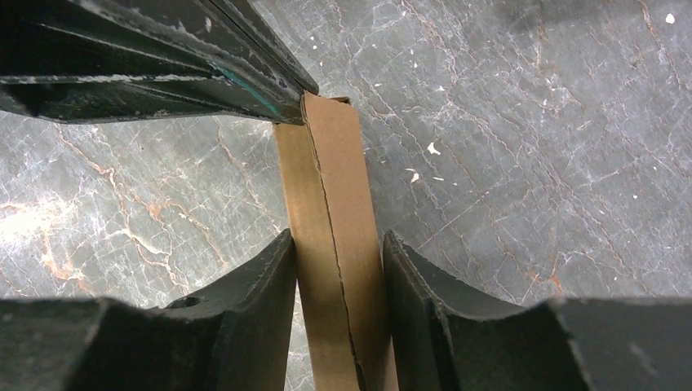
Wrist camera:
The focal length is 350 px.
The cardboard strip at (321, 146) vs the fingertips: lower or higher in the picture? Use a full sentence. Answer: In the picture, the cardboard strip at (321, 146) appears higher than the fingertips.
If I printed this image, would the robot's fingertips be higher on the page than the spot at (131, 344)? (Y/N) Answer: Y.
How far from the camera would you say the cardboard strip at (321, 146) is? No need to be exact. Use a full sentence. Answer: The cardboard strip at (321, 146) lies at roughly 5 in from the camera.
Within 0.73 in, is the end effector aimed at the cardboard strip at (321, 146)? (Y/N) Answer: N
